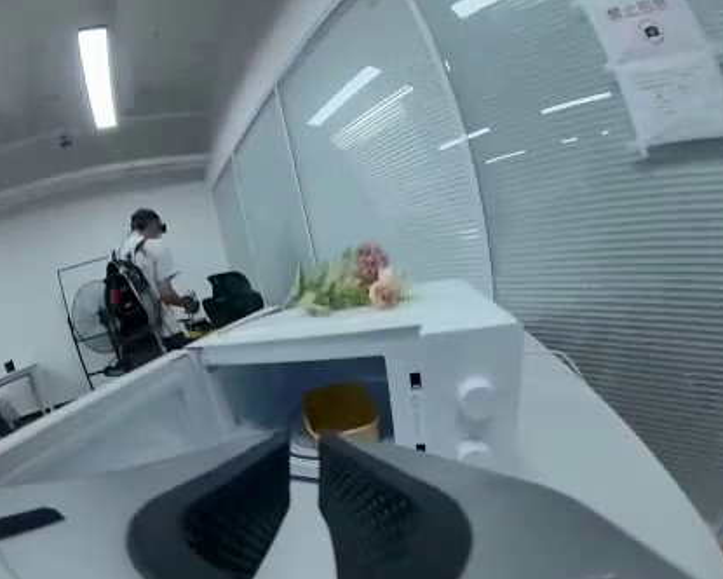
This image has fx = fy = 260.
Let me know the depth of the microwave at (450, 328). ~24.2 cm.
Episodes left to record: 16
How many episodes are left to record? 16 episodes
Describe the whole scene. A gripper points at an open white microwave with a yellow container inside and flowers lying on top. Glass panels with blinds run along the right side of the room. In the background, a person wearing a backpack stands near a large fan and a dark chair.
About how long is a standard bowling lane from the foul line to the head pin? A standard bowling lane is about 60 feet, or 18.3 metres, from the foul line to the head pin.
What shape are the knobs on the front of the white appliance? Round
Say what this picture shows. A gripper faces an open microwave holding a yellow container, in a room where a person stands in the background.
